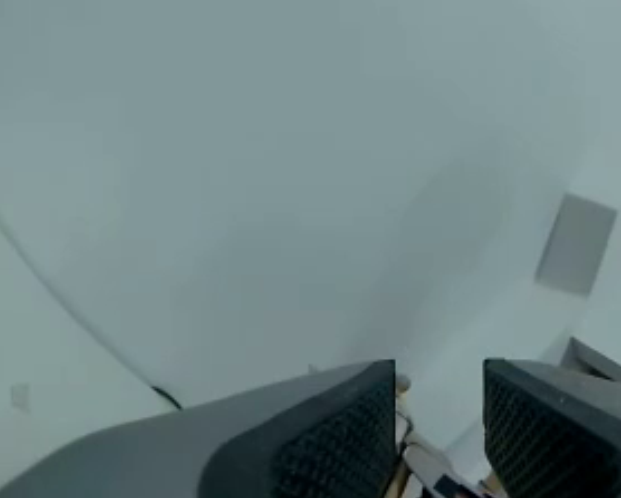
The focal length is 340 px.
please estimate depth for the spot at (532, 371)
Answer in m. Roughly 0.077 metres.
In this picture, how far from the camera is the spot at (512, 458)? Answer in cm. It's about 7.9 centimetres away.
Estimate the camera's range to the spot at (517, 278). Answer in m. I'd estimate 0.670 metres.
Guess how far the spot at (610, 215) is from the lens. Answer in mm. Looks like 507 millimetres.
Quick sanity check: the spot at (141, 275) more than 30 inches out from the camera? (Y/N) N
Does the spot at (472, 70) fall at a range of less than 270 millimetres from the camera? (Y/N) N
